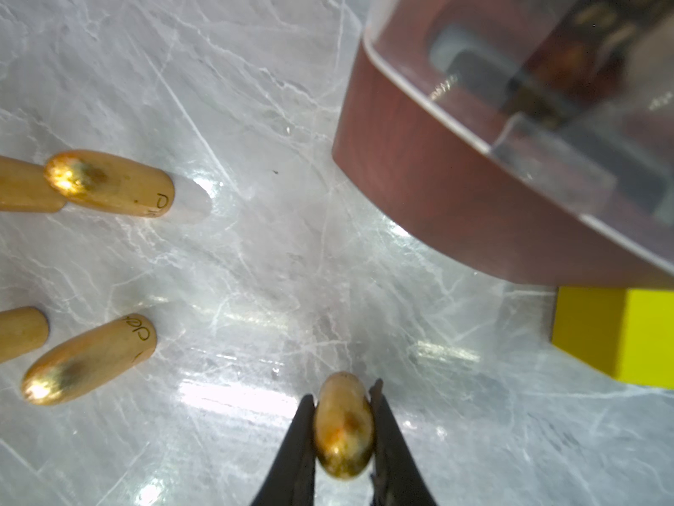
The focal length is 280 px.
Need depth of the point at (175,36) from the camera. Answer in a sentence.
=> The image puts the point at (175,36) at a depth of 0.115 m.
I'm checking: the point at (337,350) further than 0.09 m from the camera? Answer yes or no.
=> Yes.
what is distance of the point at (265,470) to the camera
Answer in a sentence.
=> In camera coordinates, the point at (265,470) has a depth of 0.123 m.
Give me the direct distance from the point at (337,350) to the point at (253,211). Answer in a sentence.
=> A string stretched from the point at (337,350) to the point at (253,211) would measure 0.064 m.
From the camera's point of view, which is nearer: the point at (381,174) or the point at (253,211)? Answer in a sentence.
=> Between the point at (381,174) and the point at (253,211), the one that comes first in depth is the point at (381,174).
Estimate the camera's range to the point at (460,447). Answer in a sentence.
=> The camera is separated from the point at (460,447) by 0.118 m.
